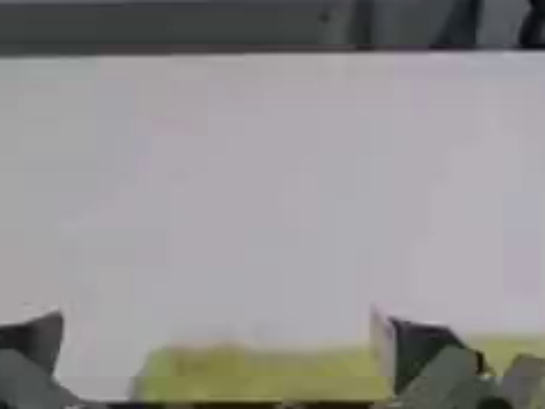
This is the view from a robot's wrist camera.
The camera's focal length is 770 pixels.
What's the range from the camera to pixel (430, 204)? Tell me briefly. In this image, the depth of pixel (430, 204) is roughly 36.2 centimetres.
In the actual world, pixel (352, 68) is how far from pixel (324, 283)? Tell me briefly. Between pixel (352, 68) and pixel (324, 283), the distance is 22.2 centimetres.
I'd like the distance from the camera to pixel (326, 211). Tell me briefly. Relative to the camera, pixel (326, 211) sits at a depth of 35.1 centimetres.
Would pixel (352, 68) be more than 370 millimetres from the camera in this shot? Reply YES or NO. YES
